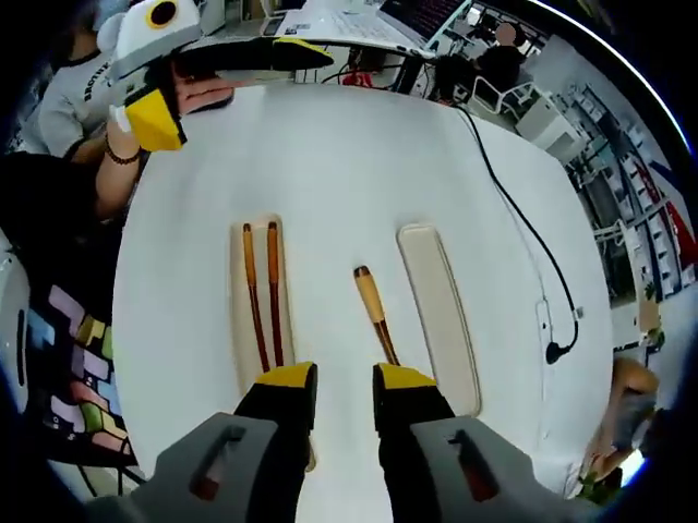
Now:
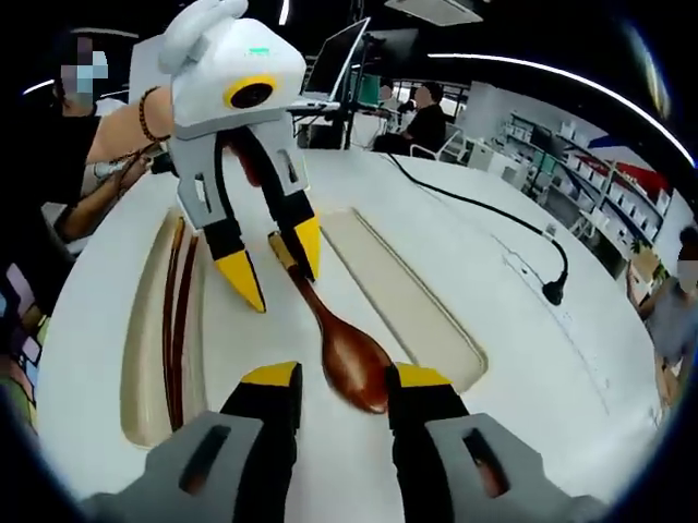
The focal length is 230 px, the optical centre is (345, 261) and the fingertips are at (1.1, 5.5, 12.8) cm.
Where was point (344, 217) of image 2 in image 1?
[424, 237]
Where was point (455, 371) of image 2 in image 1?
[458, 407]
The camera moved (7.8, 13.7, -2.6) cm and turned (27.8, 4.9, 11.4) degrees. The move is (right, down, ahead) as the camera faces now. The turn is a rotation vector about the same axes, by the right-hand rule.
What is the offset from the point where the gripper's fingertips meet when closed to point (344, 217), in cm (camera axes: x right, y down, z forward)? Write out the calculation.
In image 1: (424, 237)
Lens distortion: small
Corrected for the turn = (424, 237) rotated by (-27.8, -4.9, -11.4) degrees = (411, 337)
Shift in y = 337 - 217 = 120 px
Pixels from centre = 337 - 261 = 76 px
Depth = (focal length * move down - pixels from centre * move ahead) / shift = (230 * 13.7 - 76 * (-2.6)) / 120 = (3151 - (-197.6)) / 120 = 3348.6 / 120 = 27.9 cm
Right of the camera = (x - centre x) * depth / focal length = (344 - 345) * 27.9 / 230 = -0.1 cm
Down from the camera = (y - centre y) * depth / focal length = (217 - 261) * 27.9 / 230 = -5.3 cm
From the fingertips = (right, down, depth) - fingertips = (-0.1, -5.3, 27.9) - (1.1, 5.5, 12.8) = (-1.2, -10.8, 15.1) cm
Would closing now pinch that exact spot? no
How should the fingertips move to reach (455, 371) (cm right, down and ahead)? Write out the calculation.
In image 1: (458, 407)
Lens distortion: too large to triangulate
Depth by eye ~ 13.6 cm
Right of the camera ~ 7.7 cm
Down from the camera ~ 7.8 cm
From the fingertips = (right, down, depth) - fingertips = (7.7, 7.8, 13.6) - (1.1, 5.5, 12.8) = (6.6, 2.3, 0.8) cm
Would closing now pinch that exact spot? no
